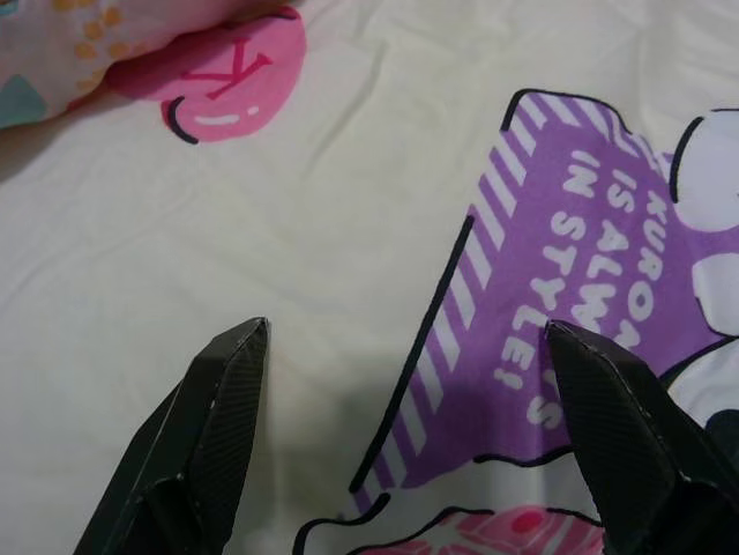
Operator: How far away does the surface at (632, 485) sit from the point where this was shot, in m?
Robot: 0.074 meters
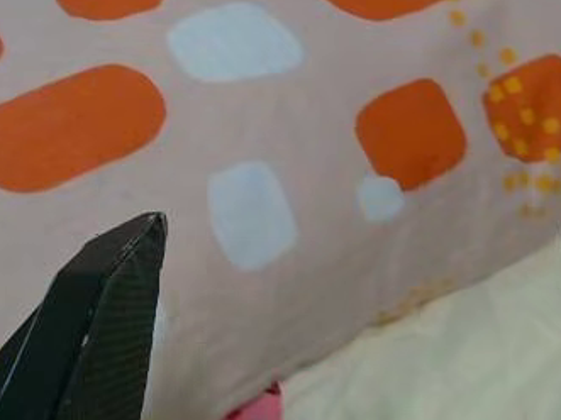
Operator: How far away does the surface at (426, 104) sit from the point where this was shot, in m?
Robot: 0.329 meters
